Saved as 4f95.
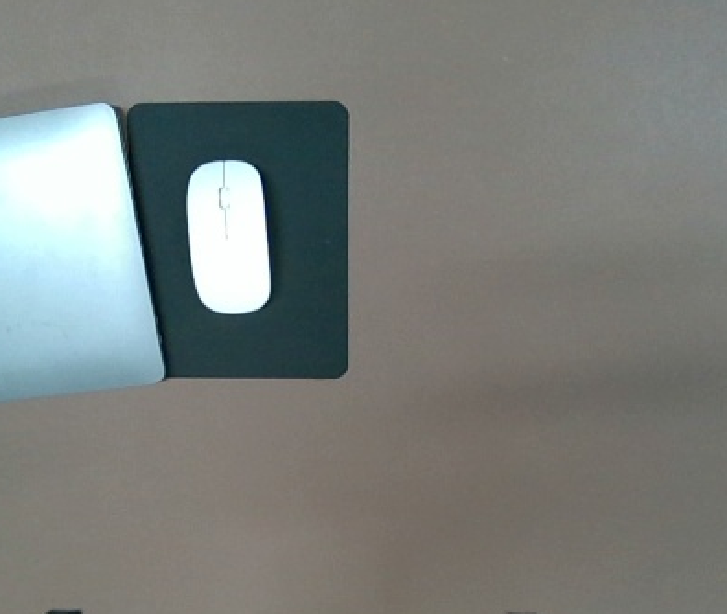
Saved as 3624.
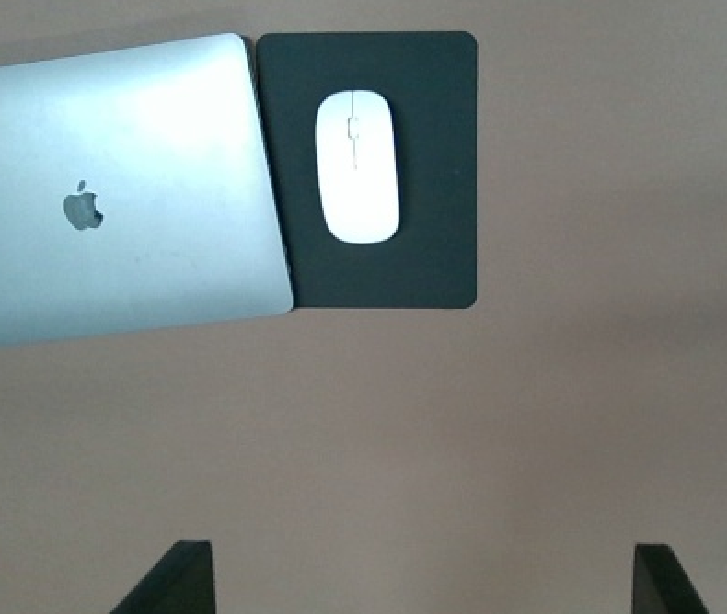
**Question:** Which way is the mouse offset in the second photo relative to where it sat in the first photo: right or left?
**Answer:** Right.

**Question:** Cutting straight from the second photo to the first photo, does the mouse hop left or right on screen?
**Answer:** Left.

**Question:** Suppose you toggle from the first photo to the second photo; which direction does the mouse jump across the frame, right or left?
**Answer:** Right.

